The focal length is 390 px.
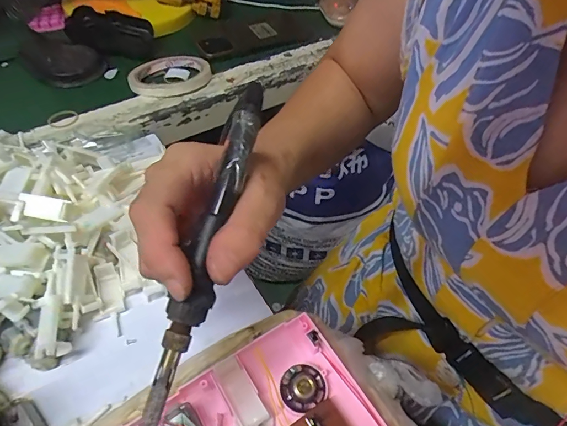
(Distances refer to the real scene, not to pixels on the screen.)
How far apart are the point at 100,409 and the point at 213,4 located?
558 millimetres

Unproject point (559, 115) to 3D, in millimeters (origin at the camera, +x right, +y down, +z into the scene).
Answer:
(138, -49, 195)

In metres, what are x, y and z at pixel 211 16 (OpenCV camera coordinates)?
(-0.112, -0.307, 0.609)

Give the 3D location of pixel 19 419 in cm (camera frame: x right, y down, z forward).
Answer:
(-16.9, 13.1, 24.9)

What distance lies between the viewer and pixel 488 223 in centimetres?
21.1

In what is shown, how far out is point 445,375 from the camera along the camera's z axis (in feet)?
1.075

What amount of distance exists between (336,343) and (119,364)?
15.9 cm

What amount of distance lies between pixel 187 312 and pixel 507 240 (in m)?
0.167

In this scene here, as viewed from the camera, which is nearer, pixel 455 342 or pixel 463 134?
pixel 463 134

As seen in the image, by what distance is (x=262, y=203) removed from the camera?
207 millimetres

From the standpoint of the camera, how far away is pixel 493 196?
0.674 feet

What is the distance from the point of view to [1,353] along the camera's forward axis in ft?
0.909

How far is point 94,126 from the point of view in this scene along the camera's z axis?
422 millimetres

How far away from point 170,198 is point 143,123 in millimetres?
299

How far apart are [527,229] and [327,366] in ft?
0.480

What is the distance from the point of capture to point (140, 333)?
30.0 centimetres

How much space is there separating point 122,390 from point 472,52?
1.014 ft

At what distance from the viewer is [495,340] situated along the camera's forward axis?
0.901ft

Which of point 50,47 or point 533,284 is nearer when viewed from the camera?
point 533,284

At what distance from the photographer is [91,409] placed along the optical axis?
0.266 metres

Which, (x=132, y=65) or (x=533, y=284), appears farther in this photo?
(x=132, y=65)

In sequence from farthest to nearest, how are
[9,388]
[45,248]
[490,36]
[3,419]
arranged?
[45,248]
[9,388]
[3,419]
[490,36]

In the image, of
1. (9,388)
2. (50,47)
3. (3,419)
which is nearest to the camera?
(3,419)
